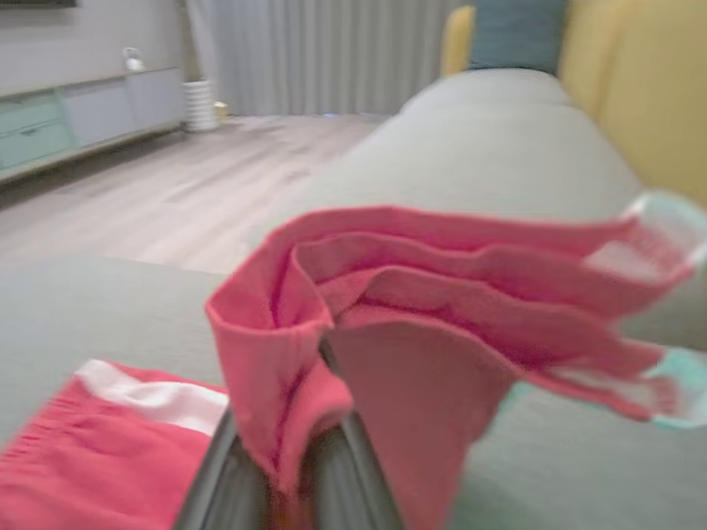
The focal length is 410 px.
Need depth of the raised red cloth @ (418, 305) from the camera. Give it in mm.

124 mm.

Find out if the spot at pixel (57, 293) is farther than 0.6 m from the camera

No.

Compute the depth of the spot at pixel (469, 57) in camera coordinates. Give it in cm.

239.9 cm.

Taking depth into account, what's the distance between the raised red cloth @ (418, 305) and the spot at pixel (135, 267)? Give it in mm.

393 mm.

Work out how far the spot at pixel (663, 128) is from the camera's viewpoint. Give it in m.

0.792 m.

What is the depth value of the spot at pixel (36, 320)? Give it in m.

0.319 m.

